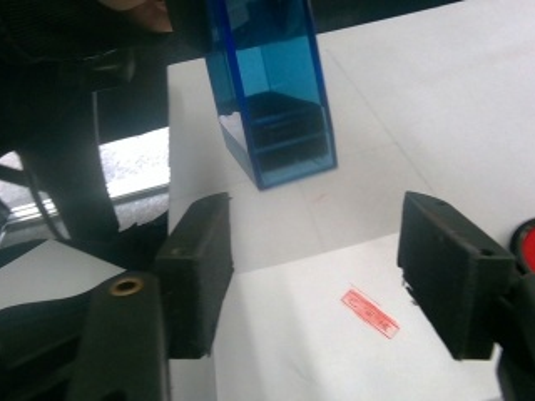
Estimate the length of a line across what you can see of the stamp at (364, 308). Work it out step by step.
Actual size ≈ 3.4 cm
Edges: (346, 294), (395, 333)
Apparent size = √((395 - 346)² + (333 - 294)²) = 63 px
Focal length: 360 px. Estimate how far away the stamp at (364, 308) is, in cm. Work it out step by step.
Distance from the camera = focal length · actual size / apparent size = 360 · 3.4 / 63 = 19.4 cm
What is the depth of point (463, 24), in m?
0.443
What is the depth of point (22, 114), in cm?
33.1
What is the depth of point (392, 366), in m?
0.188
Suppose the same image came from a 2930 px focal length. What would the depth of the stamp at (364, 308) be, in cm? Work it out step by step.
Distance from the camera = focal length · actual size / apparent size = 2930 · 3.4 / 63 = 158.1 cm
